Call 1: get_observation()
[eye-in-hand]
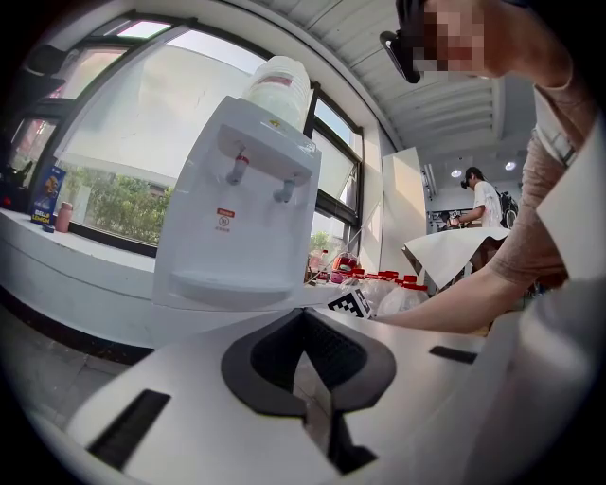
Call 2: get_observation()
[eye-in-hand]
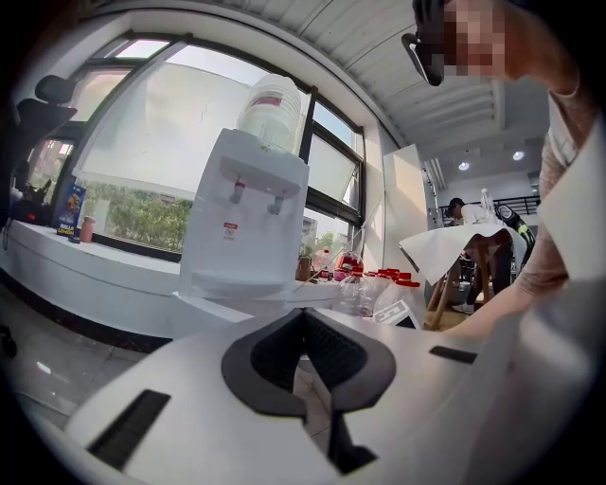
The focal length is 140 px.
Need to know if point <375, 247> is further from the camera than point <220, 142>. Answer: Yes.
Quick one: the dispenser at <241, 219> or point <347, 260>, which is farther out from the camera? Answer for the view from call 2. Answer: Point <347, 260>.
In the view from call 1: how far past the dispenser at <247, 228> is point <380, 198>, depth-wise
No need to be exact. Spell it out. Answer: One thousand one hundred one millimetres.
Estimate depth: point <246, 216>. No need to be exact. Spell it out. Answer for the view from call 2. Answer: Three hundred sixty-three millimetres.
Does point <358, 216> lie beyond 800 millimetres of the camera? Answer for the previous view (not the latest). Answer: Yes.
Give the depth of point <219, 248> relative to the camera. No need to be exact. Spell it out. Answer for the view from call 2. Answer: Three hundred nineteen millimetres.
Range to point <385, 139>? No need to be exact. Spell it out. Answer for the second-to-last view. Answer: One thousand six hundred eighty-nine millimetres.
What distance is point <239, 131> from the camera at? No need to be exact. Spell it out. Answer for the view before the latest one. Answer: Two hundred twenty-nine millimetres.
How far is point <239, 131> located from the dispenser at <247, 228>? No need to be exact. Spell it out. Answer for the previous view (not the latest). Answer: One hundred ninety-nine millimetres.
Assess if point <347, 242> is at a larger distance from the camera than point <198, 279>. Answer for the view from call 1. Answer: Yes.
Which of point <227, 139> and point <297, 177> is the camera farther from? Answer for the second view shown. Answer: Point <297, 177>.
